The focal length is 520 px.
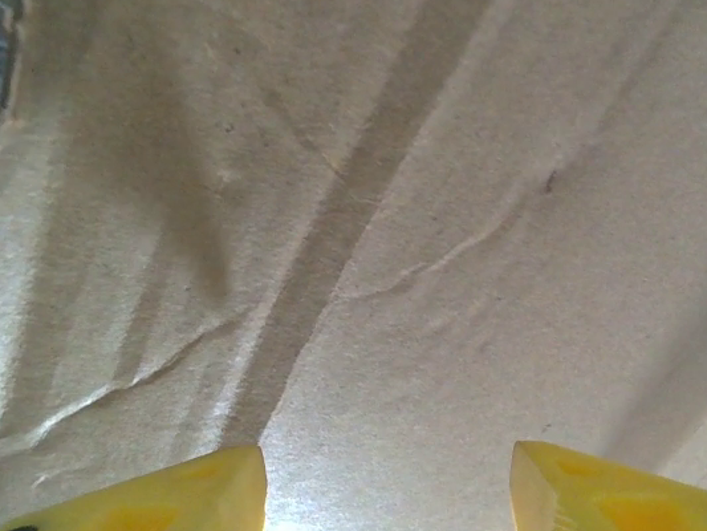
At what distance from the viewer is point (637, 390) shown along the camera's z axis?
15.3 centimetres

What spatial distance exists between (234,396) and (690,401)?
0.16 metres

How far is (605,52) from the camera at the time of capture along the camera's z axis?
0.263ft

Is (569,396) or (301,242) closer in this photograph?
(301,242)

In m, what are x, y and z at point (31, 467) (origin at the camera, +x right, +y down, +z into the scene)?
(-0.053, 0.033, 0.087)

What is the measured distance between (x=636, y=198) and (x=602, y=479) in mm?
58

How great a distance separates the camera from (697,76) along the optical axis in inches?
3.53

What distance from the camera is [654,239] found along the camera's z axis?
0.369 ft

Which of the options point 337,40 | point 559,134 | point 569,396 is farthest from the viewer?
point 569,396

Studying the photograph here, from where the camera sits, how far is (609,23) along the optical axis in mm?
77

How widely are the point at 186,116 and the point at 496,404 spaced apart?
0.327 ft

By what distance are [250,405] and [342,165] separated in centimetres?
4.9

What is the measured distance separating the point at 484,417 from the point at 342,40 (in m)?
0.10

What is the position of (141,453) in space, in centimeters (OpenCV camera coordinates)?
(-3.8, 3.4, 9.4)

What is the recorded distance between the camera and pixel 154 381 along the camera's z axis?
86mm

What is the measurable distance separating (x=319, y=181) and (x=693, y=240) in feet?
0.31

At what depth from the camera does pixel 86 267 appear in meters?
0.07

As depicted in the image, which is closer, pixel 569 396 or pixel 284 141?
pixel 284 141

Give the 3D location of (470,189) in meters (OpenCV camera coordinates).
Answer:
(0.019, -0.013, 0.086)

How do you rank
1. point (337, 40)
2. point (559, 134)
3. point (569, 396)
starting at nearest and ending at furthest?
1. point (337, 40)
2. point (559, 134)
3. point (569, 396)

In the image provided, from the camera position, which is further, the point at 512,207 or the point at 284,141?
the point at 512,207

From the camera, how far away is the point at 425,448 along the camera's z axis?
12.7 centimetres

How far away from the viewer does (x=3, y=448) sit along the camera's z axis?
0.08 metres
